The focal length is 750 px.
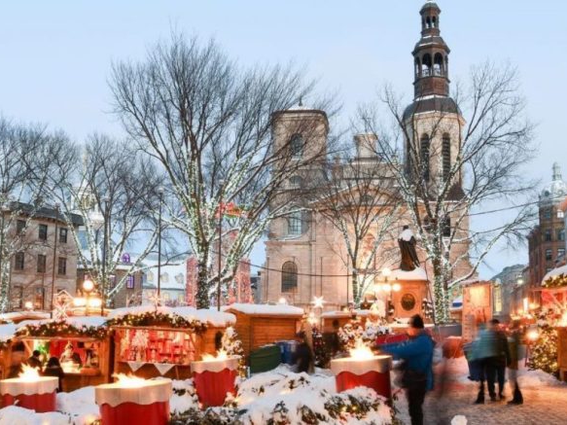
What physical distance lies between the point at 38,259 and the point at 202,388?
5746 centimetres

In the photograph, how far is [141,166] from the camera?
37998 mm

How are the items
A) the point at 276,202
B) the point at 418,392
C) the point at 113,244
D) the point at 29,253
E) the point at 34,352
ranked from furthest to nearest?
1. the point at 29,253
2. the point at 113,244
3. the point at 276,202
4. the point at 34,352
5. the point at 418,392

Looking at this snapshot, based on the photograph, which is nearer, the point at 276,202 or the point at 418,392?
the point at 418,392

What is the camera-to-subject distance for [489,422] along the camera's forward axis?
12.0 m

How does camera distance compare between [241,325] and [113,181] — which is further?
[113,181]

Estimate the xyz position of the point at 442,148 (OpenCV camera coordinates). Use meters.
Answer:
(13.58, -5.47, 63.89)

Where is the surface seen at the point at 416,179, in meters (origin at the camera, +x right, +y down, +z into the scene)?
(6.05, -1.50, 34.12)

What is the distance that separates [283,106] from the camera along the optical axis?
1105 inches

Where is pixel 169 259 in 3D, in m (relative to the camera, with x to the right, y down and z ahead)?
(-6.23, 2.56, 41.54)

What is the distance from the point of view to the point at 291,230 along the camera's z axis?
73321 millimetres

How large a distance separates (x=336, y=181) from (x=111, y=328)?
2148 cm

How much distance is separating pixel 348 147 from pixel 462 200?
843cm

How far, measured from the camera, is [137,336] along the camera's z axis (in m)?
19.4

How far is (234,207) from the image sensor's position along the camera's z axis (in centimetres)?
3181

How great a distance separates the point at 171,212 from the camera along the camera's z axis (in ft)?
120

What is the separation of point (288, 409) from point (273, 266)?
6419 cm

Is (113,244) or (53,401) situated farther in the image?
(113,244)

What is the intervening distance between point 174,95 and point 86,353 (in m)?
10.5

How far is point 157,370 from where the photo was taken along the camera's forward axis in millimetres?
19177

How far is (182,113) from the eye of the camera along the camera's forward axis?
87.3 ft

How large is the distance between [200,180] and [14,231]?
119 feet

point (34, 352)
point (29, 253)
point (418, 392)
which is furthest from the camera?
point (29, 253)
